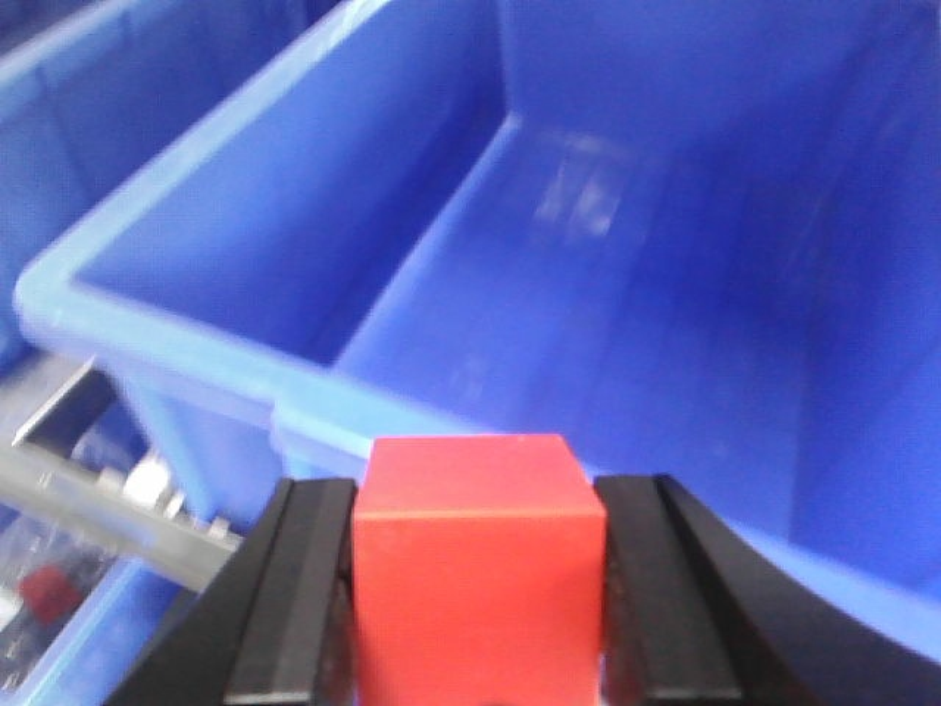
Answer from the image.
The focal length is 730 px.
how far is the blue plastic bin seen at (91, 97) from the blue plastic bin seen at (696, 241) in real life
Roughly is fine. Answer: Somewhere around 43 centimeters.
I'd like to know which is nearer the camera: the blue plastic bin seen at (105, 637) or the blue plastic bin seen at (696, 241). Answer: The blue plastic bin seen at (696, 241).
